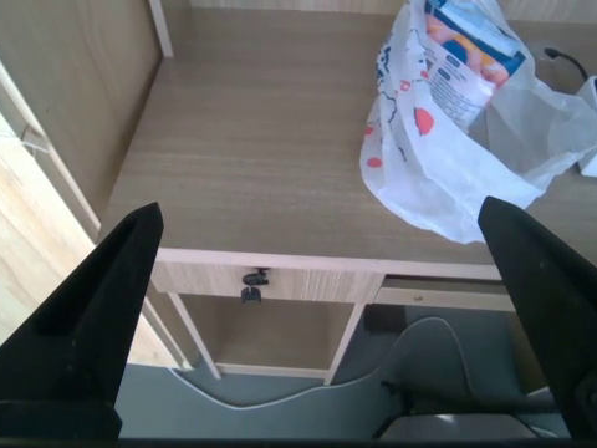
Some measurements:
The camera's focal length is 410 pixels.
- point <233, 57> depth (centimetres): 58.2
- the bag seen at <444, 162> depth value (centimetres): 38.6
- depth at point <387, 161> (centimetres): 42.1
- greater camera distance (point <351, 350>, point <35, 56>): point <351, 350>
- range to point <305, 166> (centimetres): 47.0
